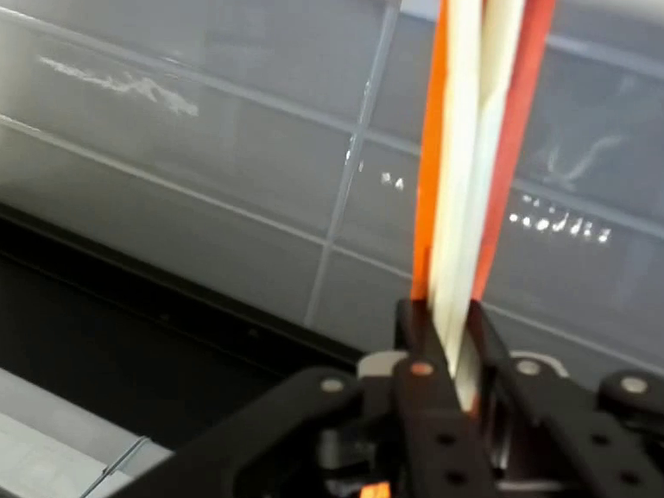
Camera-to-pale flat utensil @ (464, 130) range, in millimeters? Answer in JSON.
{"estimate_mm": 149}
What depth would a depth sensor at the camera report for pixel (252, 19), in millimeters? Answer in JSON.
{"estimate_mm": 529}
Compute the norm of the vector from pixel (228, 47) to the pale flat utensil @ (464, 130). Use millimeters. Answer in JSON.
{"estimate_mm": 437}
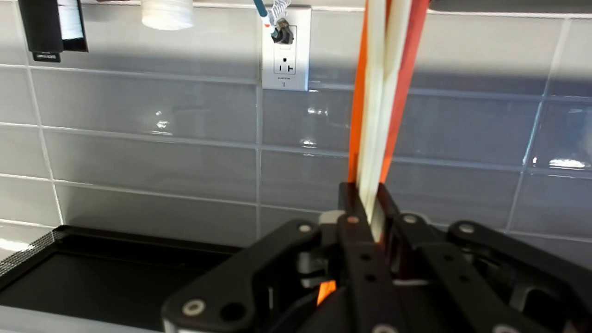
Camera-to-pixel (197, 28) range, in millimeters? Answer in JSON.
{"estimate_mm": 514}
What depth would a depth sensor at the camera report for the slim bright orange strip @ (404, 78), in millimeters? Answer in JSON.
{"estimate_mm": 141}
Compute the norm of the vector from the slim bright orange strip @ (404, 78) to the slim white utensil @ (379, 88). Use millimeters. Answer in JSON.
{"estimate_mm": 13}
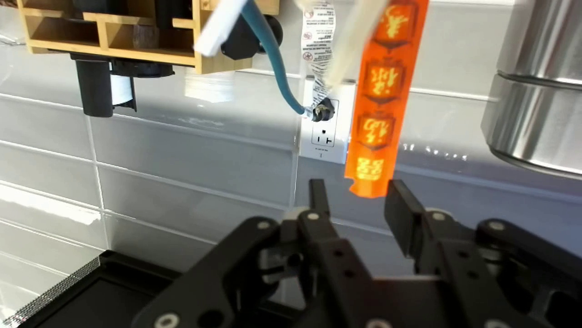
Camera-to-pixel (145, 192) range, in millimeters? Answer in JSON.
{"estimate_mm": 637}
What depth would a depth sensor at the camera report for pixel (456, 48), in millimeters? Answer in JSON.
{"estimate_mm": 395}
Compute the norm of the vector from pixel (243, 117) to pixel (534, 179). Use millimeters. Answer in JSON.
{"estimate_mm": 400}
